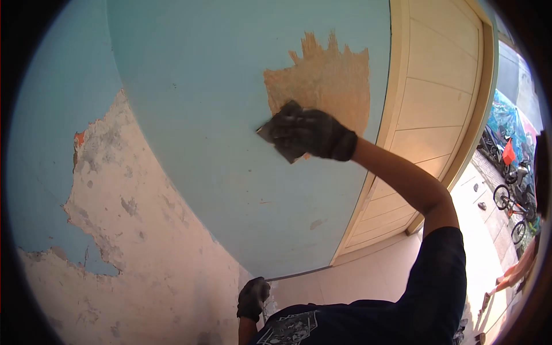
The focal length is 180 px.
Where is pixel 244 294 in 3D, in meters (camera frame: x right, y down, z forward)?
(-0.104, 0.381, 0.462)

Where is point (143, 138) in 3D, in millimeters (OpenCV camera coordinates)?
(-324, -87, 330)

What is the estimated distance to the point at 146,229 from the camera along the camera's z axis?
293 millimetres

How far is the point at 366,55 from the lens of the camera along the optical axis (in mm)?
287

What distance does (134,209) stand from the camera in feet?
0.883

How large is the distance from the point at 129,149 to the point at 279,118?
34.0 cm

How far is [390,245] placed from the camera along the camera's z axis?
1.538 meters

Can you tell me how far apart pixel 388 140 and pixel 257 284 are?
2.270 feet

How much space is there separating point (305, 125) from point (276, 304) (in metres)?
1.492

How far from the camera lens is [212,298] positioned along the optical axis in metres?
0.486

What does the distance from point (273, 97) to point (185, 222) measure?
0.434 meters

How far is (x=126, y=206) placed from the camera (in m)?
0.249

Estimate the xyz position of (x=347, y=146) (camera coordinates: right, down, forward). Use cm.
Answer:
(14.7, -6.0, 34.9)

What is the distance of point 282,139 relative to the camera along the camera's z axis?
40.4cm

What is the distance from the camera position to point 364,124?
41.3cm

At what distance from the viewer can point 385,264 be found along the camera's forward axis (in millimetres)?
1707

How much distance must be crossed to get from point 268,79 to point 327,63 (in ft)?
0.421

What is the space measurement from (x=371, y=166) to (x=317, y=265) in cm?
110.5
